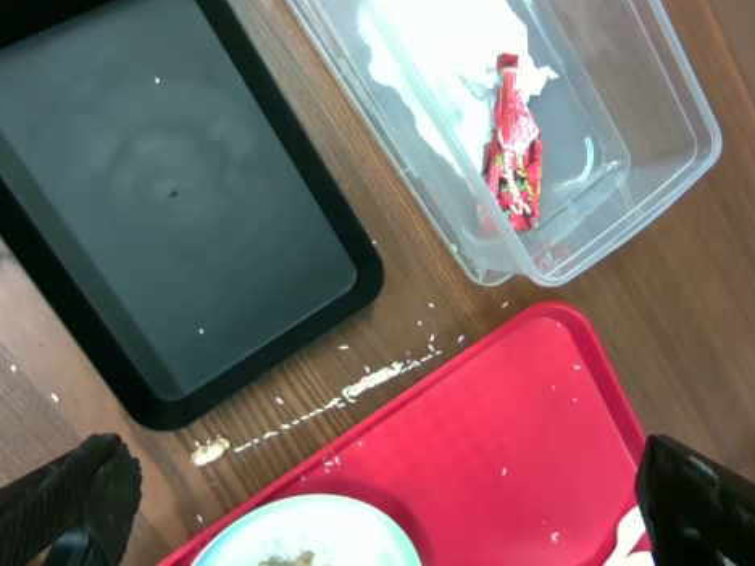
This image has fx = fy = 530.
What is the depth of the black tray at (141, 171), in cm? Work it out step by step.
Real size ≈ 20.2 cm
Edges: (12, 248), (270, 77)
Size in pixels = √((270 - 12)² + (248 - 77)²) = 310 px
Depth = focal length · real size / size in pixels = 530 · 20.2 / 310 = 34.5 cm
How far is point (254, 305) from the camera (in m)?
0.37
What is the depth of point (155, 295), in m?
0.35
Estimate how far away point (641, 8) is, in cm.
36.3
